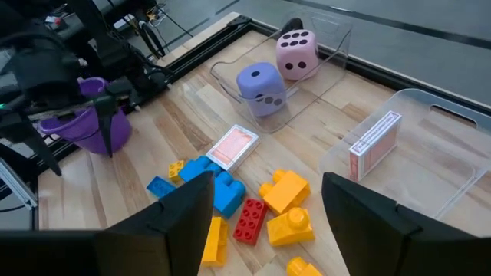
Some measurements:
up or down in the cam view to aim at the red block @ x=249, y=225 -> down
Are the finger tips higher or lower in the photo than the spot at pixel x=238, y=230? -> higher
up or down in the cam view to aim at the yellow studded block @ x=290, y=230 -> down
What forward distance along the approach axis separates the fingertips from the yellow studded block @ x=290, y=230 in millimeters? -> roughly 176 mm
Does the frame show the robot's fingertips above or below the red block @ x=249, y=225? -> above
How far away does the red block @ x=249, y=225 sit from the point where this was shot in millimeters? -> roughly 373 mm
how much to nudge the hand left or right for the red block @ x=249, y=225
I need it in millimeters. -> left: 5 mm
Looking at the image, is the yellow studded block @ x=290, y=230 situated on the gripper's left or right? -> right
